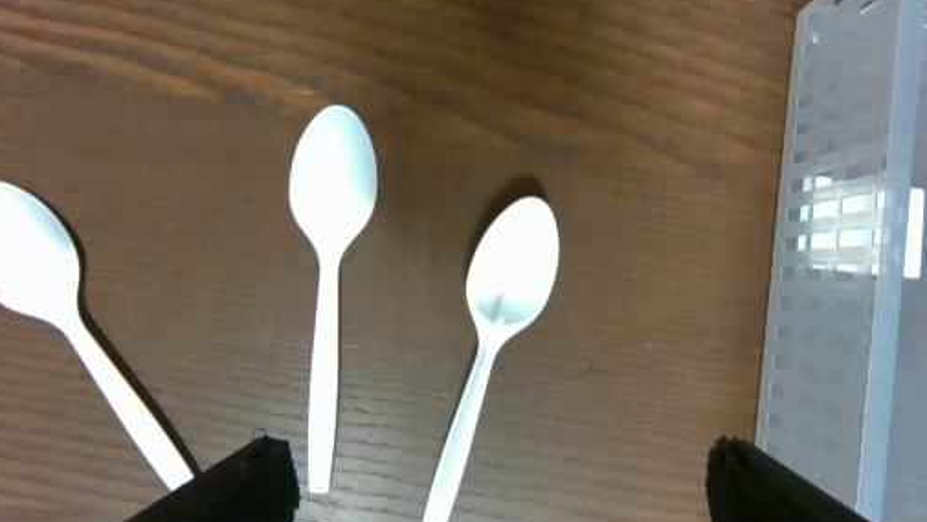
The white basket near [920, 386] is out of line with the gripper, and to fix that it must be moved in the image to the left.
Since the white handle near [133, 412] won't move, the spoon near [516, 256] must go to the left in the image to meet it.
